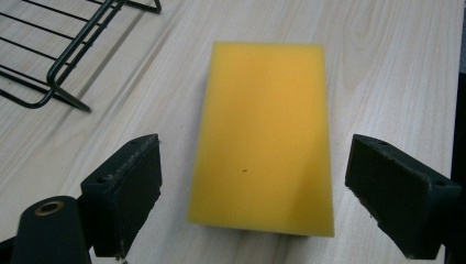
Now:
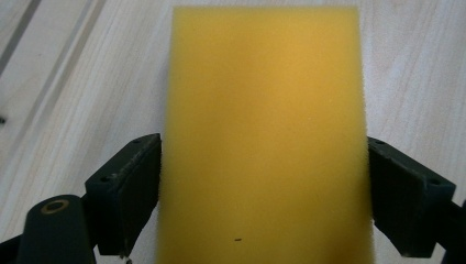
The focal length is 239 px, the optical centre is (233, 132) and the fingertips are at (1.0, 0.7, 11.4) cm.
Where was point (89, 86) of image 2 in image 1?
[149, 92]
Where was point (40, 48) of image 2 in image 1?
[119, 68]
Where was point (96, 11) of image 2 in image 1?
[158, 47]
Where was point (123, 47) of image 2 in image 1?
[174, 69]
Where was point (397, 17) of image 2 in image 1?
[360, 57]
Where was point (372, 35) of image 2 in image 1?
[342, 67]
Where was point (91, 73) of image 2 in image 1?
[151, 84]
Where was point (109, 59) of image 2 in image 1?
[164, 76]
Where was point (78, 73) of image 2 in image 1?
[142, 83]
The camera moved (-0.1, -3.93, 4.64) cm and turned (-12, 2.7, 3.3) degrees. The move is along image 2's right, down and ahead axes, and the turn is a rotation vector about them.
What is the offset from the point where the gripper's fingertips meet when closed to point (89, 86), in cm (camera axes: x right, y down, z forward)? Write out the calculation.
Match in image 1: (149, 92)
Lens distortion: small
Corrected for the turn = (149, 92) rotated by (12, -2.7, -3.3) degrees = (127, 42)
Disparity in y = 42 − 86 = -44 px
Pixels from centre = 42 − 132 = -90 px
Depth = (focal length × move down − pixels from centre × move ahead) ÷ disparity = (239 × (-3.93) − (-90) × 4.64) ÷ (-44) = (-939.27 − (-417.6)) ÷ (-44) = -521.67 ÷ (-44) = 11.9 cm
Right of the camera = (x − centre x) × depth ÷ focal length = (89 − 233) × 11.9 ÷ 239 = -7.2 cm
Down from the camera = (y − centre y) × depth ÷ focal length = (86 − 132) × 11.9 ÷ 239 = -2.3 cm
Offset = (right, down, depth) − fingertips = (-7.2, -2.3, 11.9) − (1.0, 0.7, 11.4) = (-8.2, -3.0, 0.5) cm
Between the fingers? no
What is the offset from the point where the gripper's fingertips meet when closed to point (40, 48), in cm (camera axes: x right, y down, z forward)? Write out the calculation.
Match in image 1: (119, 68)
Lens distortion: small
Corrected for the turn = (119, 68) rotated by (12, -2.7, -3.3) degrees = (89, 16)
Disparity in x = 89 − 40 = 49 px
Pixels from centre = 89 − 233 = -144 px
Depth = (focal length × move right − pixels from centre × move ahead) ÷ disparity = (239 × (-0.1) − (-144) × 4.64) ÷ 49 = (-23.9 − (-668.16)) ÷ 49 = 644.26 ÷ 49 = 13.1 cm
Right of the camera = (x − centre x) × depth ÷ focal length = (40 − 233) × 13.1 ÷ 239 = -10.6 cm
Down from the camera = (y − centre y) × depth ÷ focal length = (48 − 132) × 13.1 ÷ 239 = -4.6 cm
Offset = (right, down, depth) − fingertips = (-10.6, -4.6, 13.1) − (1.0, 0.7, 11.4) = (-11.6, -5.3, 1.7) cm
Between the fingers? no
